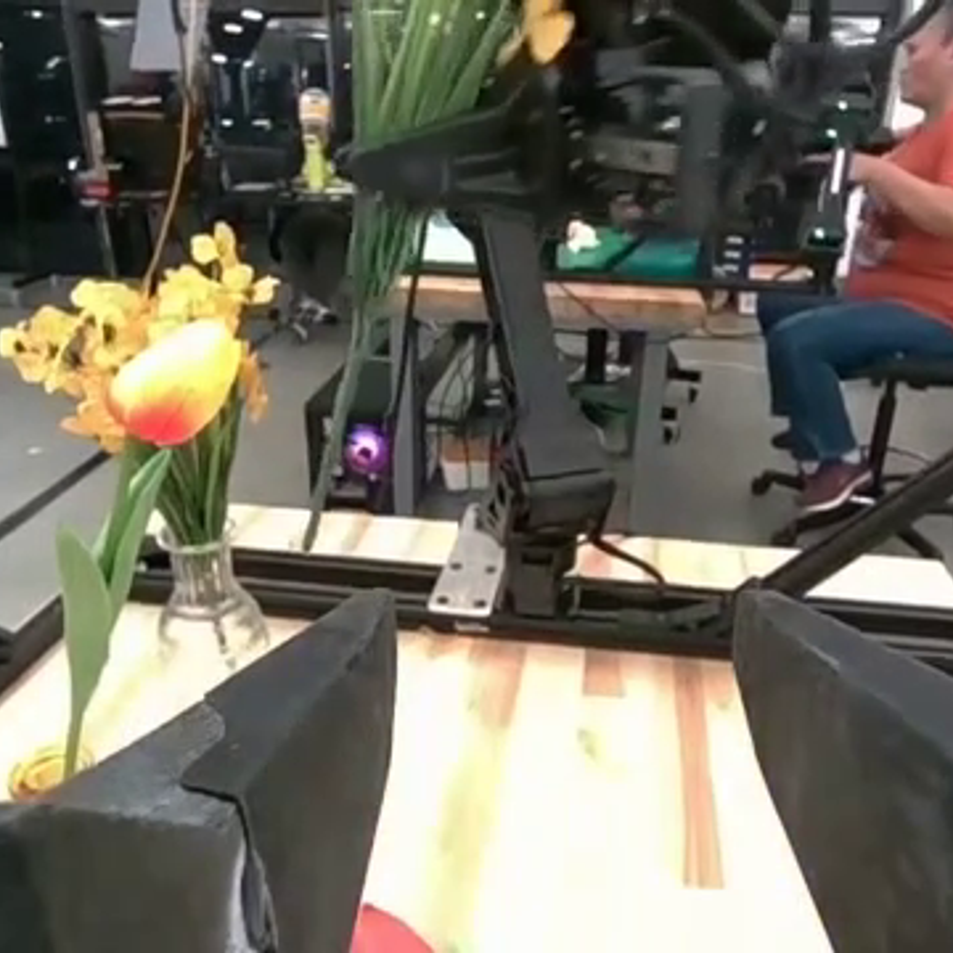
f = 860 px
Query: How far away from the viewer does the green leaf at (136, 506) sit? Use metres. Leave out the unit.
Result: 0.32
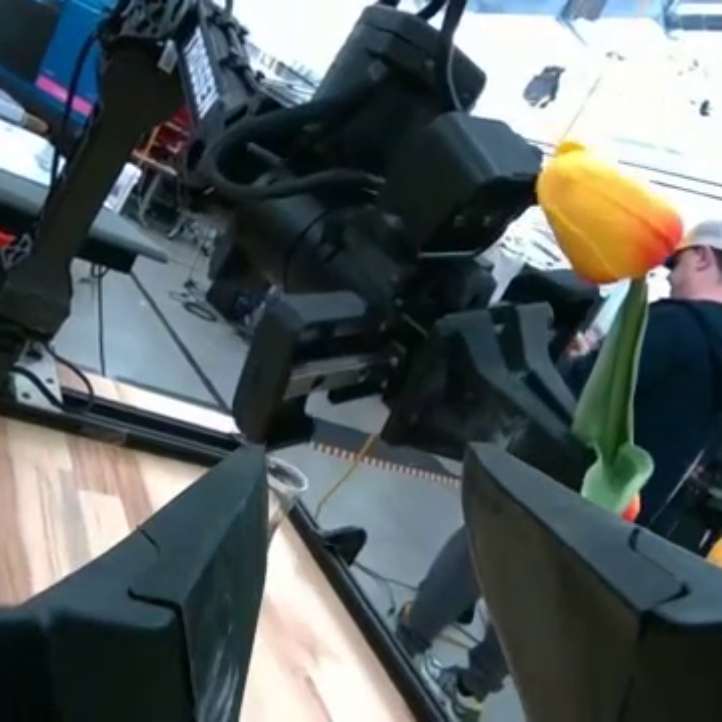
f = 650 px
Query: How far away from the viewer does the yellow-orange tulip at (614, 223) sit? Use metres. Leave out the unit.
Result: 0.20
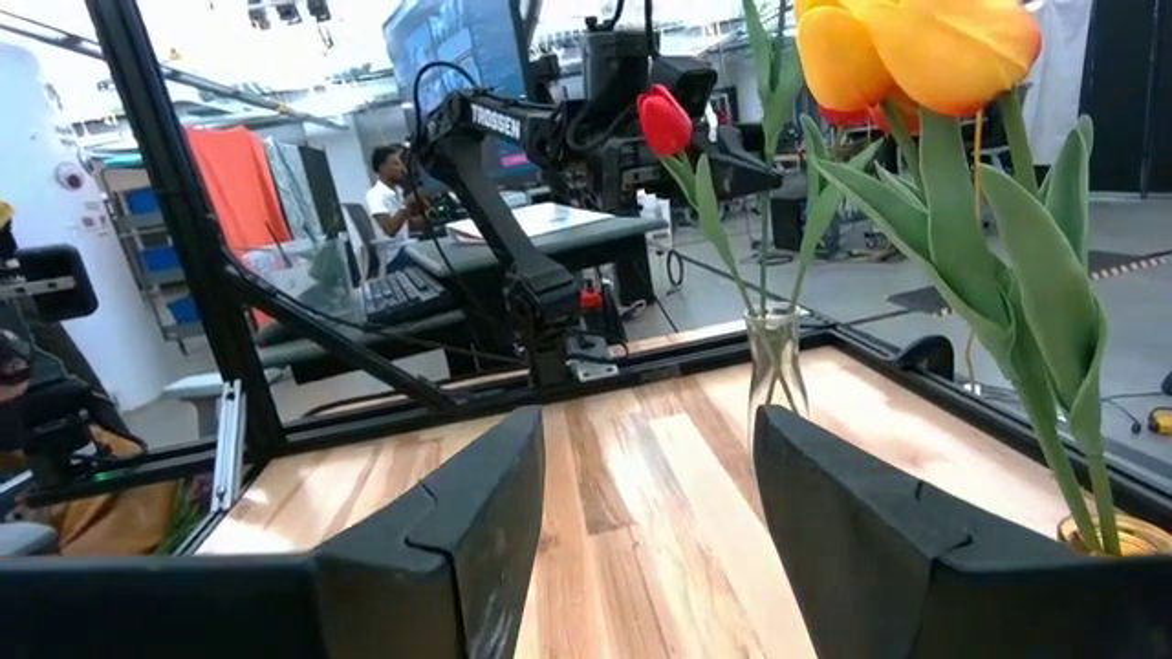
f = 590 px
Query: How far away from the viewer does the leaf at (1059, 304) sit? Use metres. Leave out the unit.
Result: 0.18
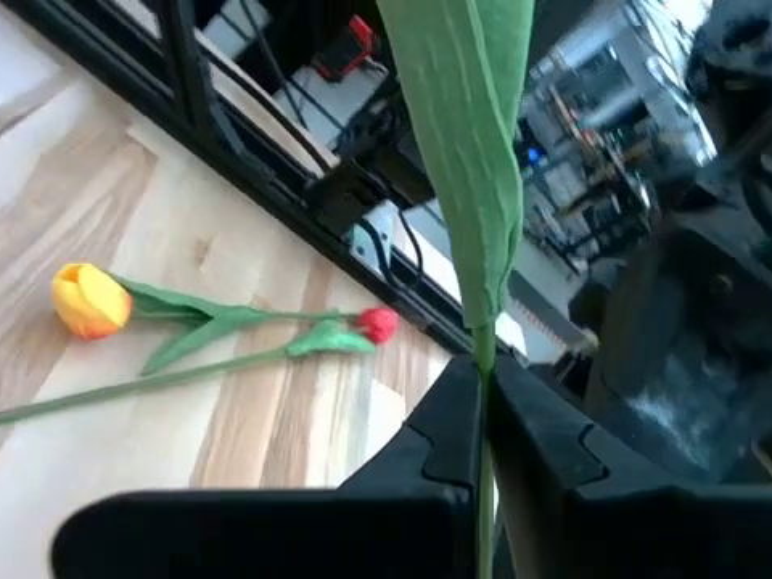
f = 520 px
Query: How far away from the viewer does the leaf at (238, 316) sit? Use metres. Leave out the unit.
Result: 0.37
